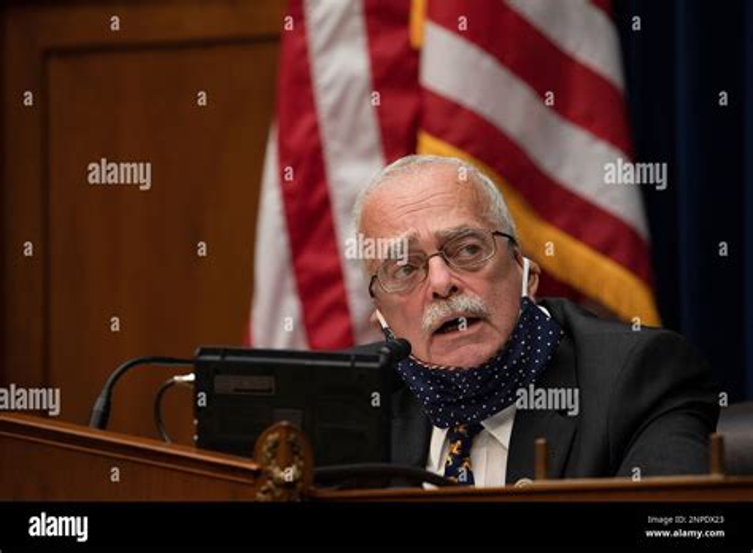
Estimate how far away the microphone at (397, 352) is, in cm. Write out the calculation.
Edges: (379, 351), (410, 351)
Real size across the line of sight ~ 4.1 cm
Size in the image = 410 - 379 = 31 px
Focal length ~ 2850 px
Distance = focal length * real size / size in the image = 2850 * 4.1 / 31 = 376.9 cm
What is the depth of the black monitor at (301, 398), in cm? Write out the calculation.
Edges: (193, 403), (391, 405)
Real size across the line of sight ~ 24.8 cm
Size in the image = sqrt((391 - 193)**2 + (405 - 403)**2) = 198 px
Distance = focal length * real size / size in the image = 2850 * 24.8 / 198 = 357.0 cm
